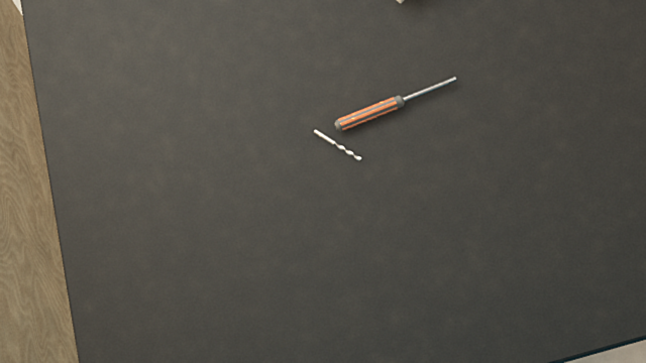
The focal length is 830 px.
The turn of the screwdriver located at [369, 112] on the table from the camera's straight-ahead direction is 70°.
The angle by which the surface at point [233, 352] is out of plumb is 90°.
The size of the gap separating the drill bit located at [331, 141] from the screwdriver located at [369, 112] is 1.1 cm.
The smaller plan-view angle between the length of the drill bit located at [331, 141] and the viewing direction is 52°.
